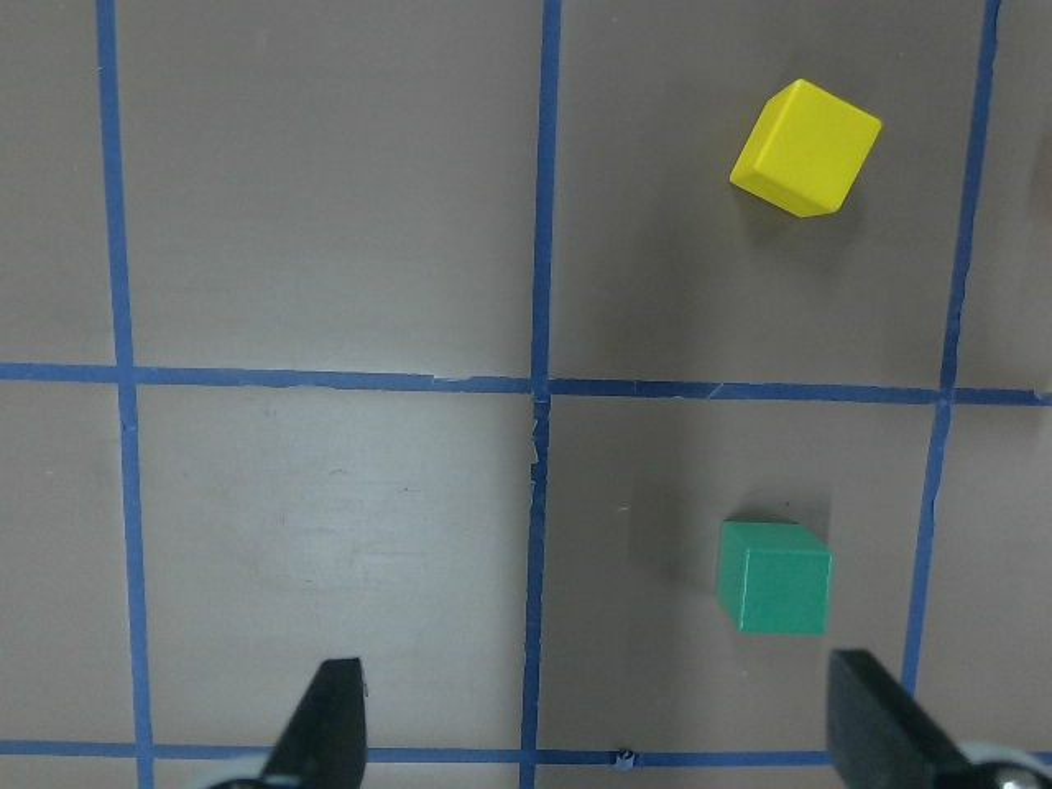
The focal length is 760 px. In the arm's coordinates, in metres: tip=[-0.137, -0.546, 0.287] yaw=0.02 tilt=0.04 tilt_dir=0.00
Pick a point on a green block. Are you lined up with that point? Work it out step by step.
Green block: at (776, 567)
Where the gripper would land: (537, 437)
Error right in the picture ≈ 0.129 m
Error up in the picture ≈ -0.068 m
Picture right, in the arm's axes = (cos(yaw), sin(yaw)) = (cos(0.02), sin(0.02)) = (1.000, 0.020)
Picture up, in the arm's axes = (-sin(yaw), cos(yaw)) = (-0.020, 1.000)
Move = error right · picture right + error up · picture up = 0.129 · (1.000, 0.020) + (-0.068) · (-0.020, 1.000) = (0.130, -0.065) m
Target = tip + move = (-0.137, -0.546) + (0.130, -0.065) = (-0.007, -0.611) m
Length of the move = √(0.130² + (-0.065)²) = 0.145 m
Lined up (within 0.02 m)? 0.145 ≥ 0.02, so no
